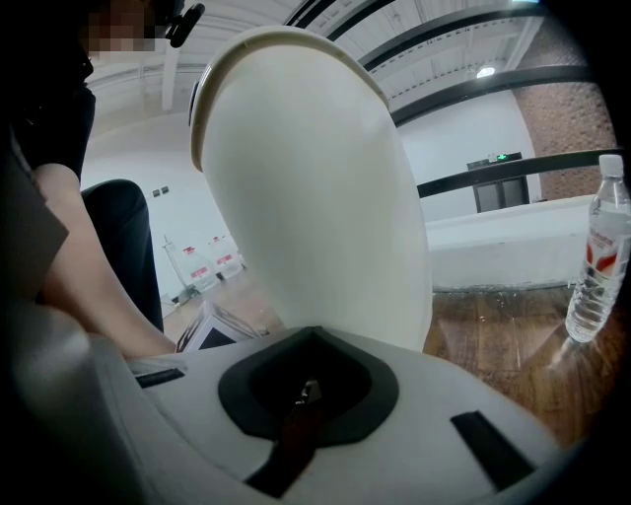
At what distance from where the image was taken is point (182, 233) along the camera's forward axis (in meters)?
1.57

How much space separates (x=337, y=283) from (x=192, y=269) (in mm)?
2081

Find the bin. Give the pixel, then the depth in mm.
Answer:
[316, 198], 97 mm

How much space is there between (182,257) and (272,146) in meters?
2.17

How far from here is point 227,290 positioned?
1.23 metres

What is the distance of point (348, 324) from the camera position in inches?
4.30

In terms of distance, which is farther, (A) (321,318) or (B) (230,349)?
(A) (321,318)

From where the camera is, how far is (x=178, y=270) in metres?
1.49

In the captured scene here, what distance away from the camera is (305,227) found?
0.10m

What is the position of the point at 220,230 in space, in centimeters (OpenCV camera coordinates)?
(-130.4, -28.1, 184.5)

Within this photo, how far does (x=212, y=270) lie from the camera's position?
5.440 feet

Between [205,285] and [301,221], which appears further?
[205,285]

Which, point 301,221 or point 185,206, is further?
point 185,206

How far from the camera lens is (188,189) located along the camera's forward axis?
1638 millimetres

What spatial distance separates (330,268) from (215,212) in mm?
2308

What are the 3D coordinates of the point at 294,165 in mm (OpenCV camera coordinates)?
(-14, -56, 90)

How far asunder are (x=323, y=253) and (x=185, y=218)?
2.33 meters

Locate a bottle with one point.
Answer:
(597, 255)

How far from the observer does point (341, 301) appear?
0.11 m
